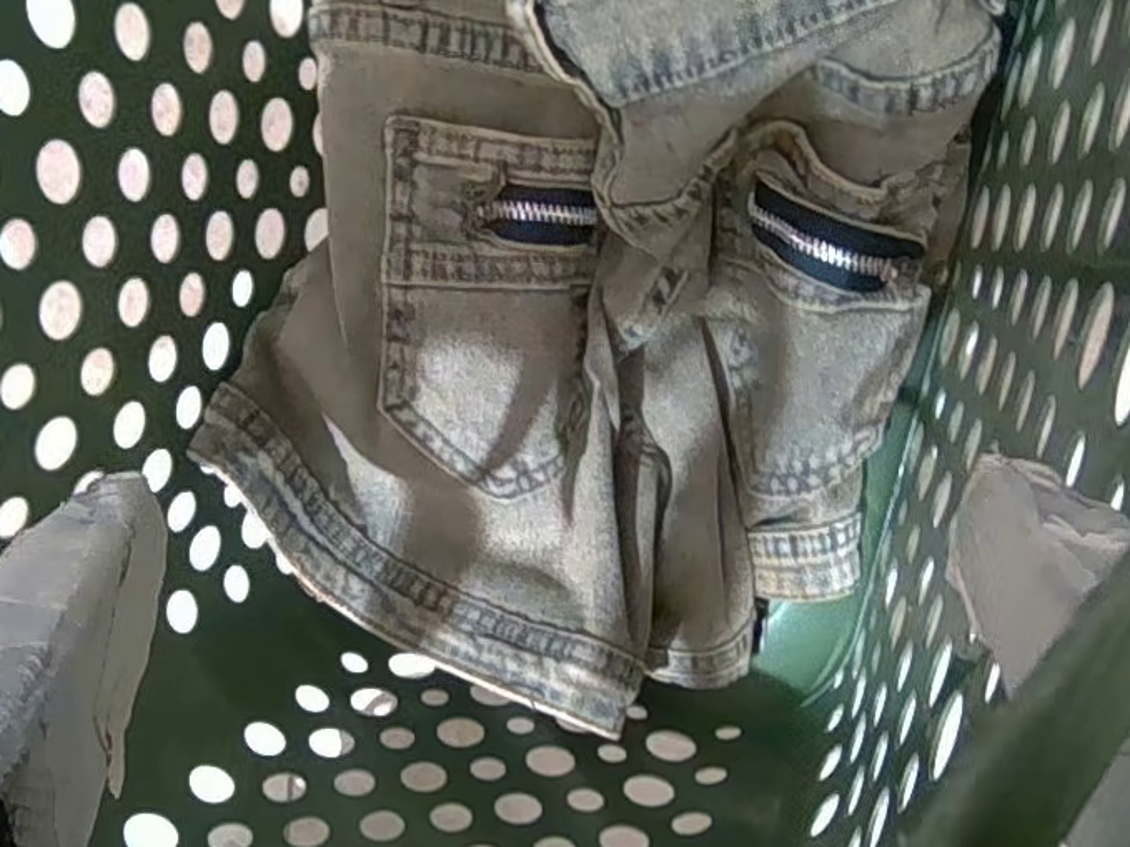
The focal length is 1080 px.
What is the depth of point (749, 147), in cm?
35.3
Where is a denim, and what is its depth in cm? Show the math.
Location: (540, 430)
Edge pixels: (331, 228), (905, 366)
Size in pixels = sqrt((905 - 331)^2 + (366 - 228)^2) = 590 px
Real size: about 20.4 cm
Distance = focal length * real size / size in pixels = 1080 * 20.4 / 590 = 37.3 cm
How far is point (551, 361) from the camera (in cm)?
37.7
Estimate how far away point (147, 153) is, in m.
0.312
